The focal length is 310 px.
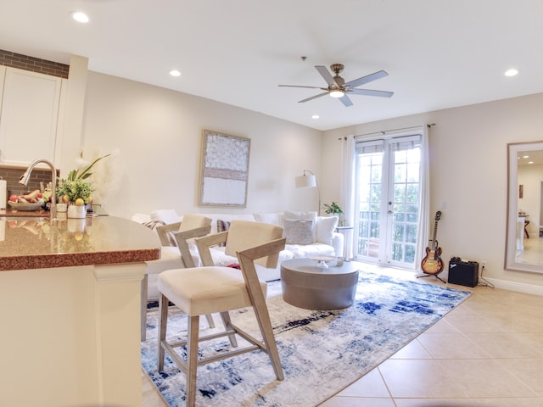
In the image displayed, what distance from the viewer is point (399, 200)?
5.47m

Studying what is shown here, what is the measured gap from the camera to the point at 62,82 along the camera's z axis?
347 cm

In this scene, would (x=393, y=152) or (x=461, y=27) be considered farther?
(x=393, y=152)

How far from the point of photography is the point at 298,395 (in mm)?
1751

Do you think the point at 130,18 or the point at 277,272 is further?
the point at 277,272

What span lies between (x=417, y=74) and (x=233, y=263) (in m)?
3.13

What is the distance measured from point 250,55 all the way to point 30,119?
8.12 ft

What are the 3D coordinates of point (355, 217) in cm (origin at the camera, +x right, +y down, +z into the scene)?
(166, 27, 602)

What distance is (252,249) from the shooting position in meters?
1.64

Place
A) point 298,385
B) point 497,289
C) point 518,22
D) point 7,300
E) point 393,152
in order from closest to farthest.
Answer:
point 7,300
point 298,385
point 518,22
point 497,289
point 393,152

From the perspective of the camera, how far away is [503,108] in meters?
4.39

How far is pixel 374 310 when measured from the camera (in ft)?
10.5

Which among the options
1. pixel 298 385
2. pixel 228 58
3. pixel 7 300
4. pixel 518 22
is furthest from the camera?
pixel 228 58

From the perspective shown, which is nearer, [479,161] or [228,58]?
[228,58]

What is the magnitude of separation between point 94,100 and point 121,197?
48.9 inches

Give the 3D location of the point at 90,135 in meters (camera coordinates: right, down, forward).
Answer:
(-2.22, -0.84, 3.76)

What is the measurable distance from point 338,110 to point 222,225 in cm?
273

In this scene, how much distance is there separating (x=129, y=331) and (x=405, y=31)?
3.15 m

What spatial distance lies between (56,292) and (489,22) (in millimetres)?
3483

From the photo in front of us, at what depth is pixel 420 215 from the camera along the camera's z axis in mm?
4996

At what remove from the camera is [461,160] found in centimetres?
476

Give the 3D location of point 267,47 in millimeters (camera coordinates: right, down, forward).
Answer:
(-39, -1589, 3113)

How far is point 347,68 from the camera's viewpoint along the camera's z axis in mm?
3586
